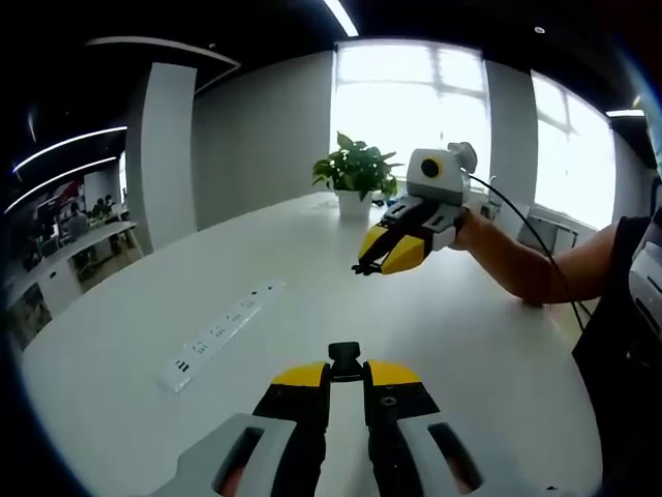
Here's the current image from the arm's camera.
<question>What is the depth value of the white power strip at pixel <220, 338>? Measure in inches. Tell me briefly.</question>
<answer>The depth is 11 inches.</answer>
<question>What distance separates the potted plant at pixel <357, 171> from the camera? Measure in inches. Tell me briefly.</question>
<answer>Its depth is about 32 inches.</answer>
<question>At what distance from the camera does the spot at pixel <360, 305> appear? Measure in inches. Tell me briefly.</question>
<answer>I'd estimate 15 inches.</answer>
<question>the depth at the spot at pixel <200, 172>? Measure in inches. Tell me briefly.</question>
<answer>Estimated at 106 inches.</answer>
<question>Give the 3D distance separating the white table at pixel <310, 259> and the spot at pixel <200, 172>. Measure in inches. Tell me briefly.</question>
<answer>About 130 inches apart.</answer>
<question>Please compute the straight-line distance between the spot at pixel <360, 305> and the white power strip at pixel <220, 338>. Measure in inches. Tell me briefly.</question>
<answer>Just about 9 inches.</answer>
